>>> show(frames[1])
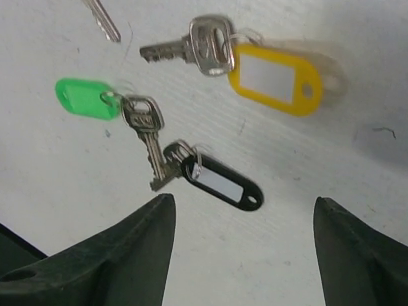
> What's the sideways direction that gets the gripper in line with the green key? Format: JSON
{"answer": "left"}
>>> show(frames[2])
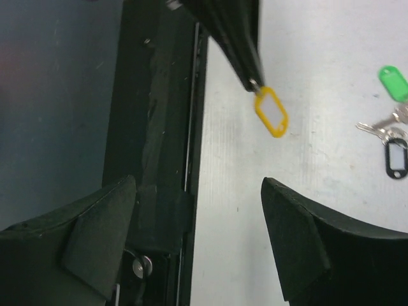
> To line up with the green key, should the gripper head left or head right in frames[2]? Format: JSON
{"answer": "right"}
